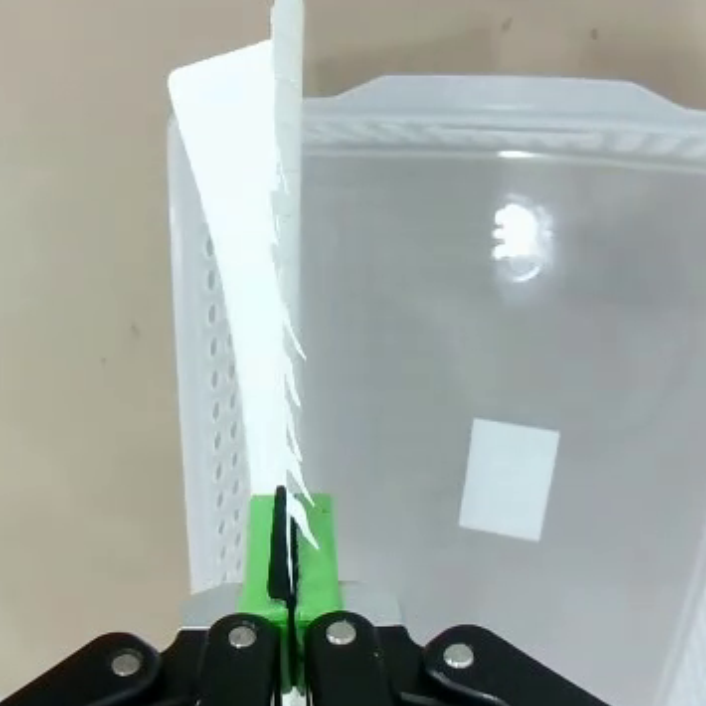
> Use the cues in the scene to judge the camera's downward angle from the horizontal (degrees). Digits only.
67
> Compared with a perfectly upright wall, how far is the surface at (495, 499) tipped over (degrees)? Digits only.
89
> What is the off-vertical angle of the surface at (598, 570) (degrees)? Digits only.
89
